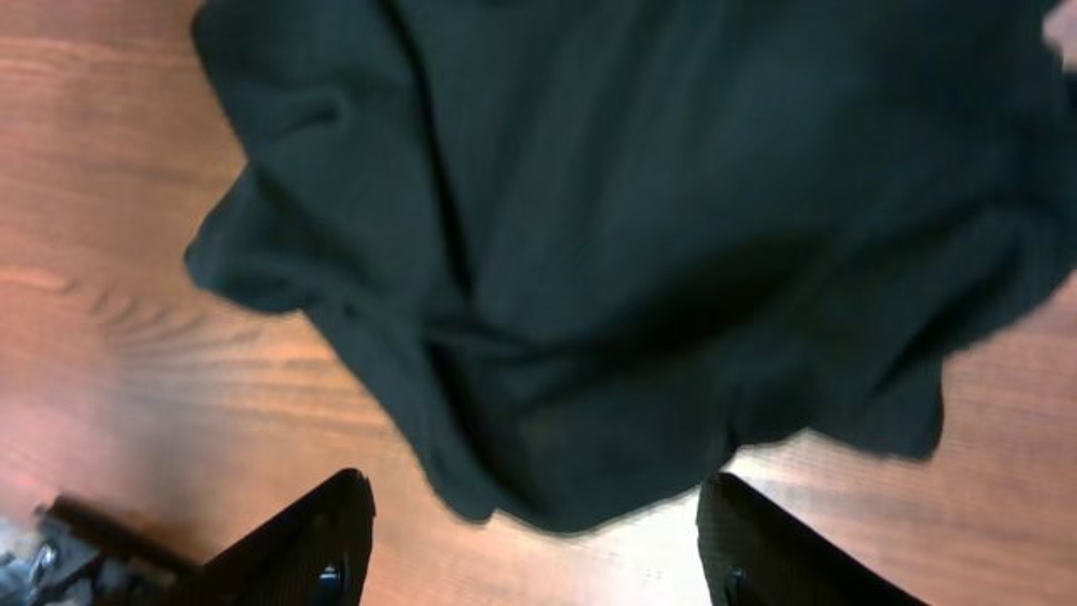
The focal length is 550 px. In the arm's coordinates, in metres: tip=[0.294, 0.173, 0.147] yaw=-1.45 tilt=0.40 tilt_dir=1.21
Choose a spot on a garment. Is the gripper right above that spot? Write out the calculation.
Garment: at (645, 226)
Spot straight below the gripper: (661, 298)
Error right in the picture ~ -0.008 m
Error up in the picture ~ 0.031 m
Picture right, in the arm's axes = (cos(yaw), sin(yaw)) = (cos(-1.45), sin(-1.45)) = (0.121, -0.993)
Picture up, in the arm's axes = (-sin(yaw), cos(yaw)) = (0.993, 0.121)
Move = error right * picture right + error up * picture up = -0.008 * (0.121, -0.993) + 0.031 * (0.993, 0.121) = (0.030, 0.012) m
Goal = tip + move = (0.294, 0.173) + (0.030, 0.012) = (0.324, 0.185) m
Distance to move = sqrt(0.030**2 + 0.012**2) = 0.032 m
Lined up (within 0.02 m)? 0.032 >= 0.02, so no
